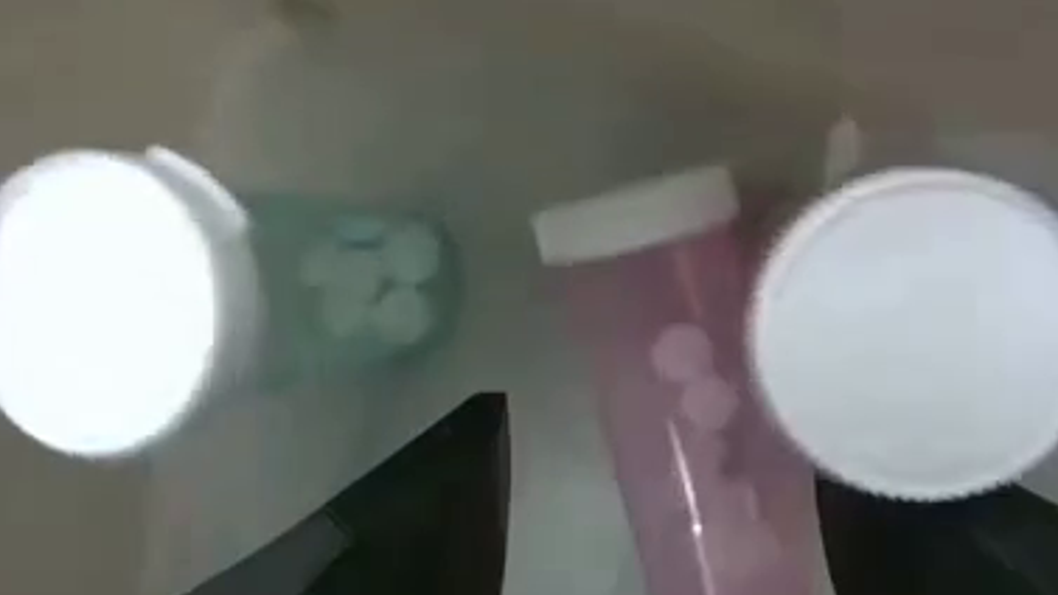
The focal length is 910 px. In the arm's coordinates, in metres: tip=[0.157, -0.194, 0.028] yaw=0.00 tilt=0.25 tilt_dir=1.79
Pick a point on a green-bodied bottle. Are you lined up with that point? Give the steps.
Green-bodied bottle: pixel (96, 301)
Where the gripper would land: (656, 366)
Error right in the picture ~ -0.053 m
Error up in the picture ~ 0.019 m
Picture right, in the arm's axes = (cos(yaw), sin(yaw)) = (cos(0.00), sin(0.00)) = (1.000, 0.000)
Picture up, in the arm's axes = (-sin(yaw), cos(yaw)) = (0.000, 1.000)
Move = error right * picture right + error up * picture up = -0.053 * (1.000, 0.000) + 0.019 * (0.000, 1.000) = (-0.053, 0.019) m
Goal = tip + move = (0.157, -0.194) + (-0.053, 0.019) = (0.104, -0.175) m
Length of the move = sqrt((-0.053)**2 + 0.019**2) = 0.056 m
Lined up (within 0.02 m)? 0.056 >= 0.02, so no
